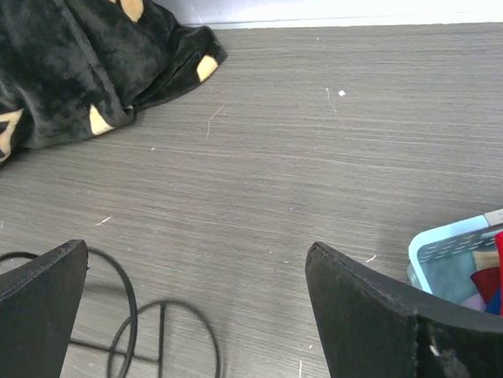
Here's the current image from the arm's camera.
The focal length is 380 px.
How far must I push the gripper forward so the fingertips line up with the basket at (442, 267)?
1) 10cm 2) 21cm
1) 10cm
Do we move right or left to line up with the basket at (442, 267)?
1) right 2) left
1) right
